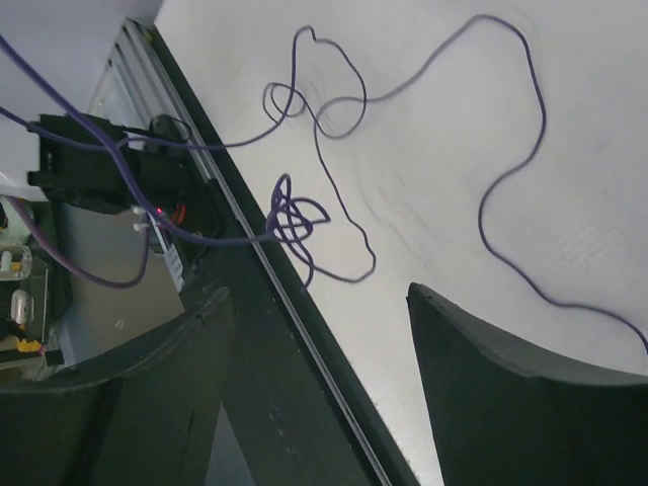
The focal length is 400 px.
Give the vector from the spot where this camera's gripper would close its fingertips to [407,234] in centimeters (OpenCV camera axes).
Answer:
(6.2, -2.8, 14.2)

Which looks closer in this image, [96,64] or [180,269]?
[180,269]

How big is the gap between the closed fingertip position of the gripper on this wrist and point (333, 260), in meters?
0.184

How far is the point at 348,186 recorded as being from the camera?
32.6 cm

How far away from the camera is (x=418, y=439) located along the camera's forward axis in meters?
0.281

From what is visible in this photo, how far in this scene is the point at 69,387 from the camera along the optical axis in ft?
0.199

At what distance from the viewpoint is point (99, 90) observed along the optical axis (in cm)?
63.9

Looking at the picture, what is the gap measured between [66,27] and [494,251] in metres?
0.651

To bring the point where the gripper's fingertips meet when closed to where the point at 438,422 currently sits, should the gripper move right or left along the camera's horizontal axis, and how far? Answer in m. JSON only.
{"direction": "right", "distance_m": 0.035}

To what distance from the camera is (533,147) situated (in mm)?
240

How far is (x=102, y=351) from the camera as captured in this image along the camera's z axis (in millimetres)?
597

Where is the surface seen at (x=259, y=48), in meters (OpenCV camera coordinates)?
(-0.067, -0.205, 0.402)

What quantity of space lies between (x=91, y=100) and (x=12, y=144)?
38.9 centimetres

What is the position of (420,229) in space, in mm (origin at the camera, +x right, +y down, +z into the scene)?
(69, -14, 285)

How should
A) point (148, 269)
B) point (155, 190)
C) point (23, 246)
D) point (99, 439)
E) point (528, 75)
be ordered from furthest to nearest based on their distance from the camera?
point (23, 246)
point (148, 269)
point (155, 190)
point (528, 75)
point (99, 439)

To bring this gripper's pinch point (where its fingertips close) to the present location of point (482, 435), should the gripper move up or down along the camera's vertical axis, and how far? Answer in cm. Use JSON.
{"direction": "down", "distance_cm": 2.2}

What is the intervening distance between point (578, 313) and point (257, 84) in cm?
34.5

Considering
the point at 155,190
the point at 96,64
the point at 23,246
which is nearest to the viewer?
the point at 155,190

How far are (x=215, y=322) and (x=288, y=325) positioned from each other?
244mm

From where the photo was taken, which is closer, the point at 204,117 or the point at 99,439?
the point at 99,439

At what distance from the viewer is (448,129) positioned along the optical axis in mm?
274

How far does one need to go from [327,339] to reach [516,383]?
0.904 feet

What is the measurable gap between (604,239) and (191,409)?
226mm

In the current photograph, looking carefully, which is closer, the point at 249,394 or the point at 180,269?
the point at 249,394

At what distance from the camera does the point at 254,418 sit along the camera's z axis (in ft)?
1.253

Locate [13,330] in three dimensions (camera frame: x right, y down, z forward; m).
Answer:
(-0.576, 0.152, 0.723)

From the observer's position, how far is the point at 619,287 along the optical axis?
211 millimetres
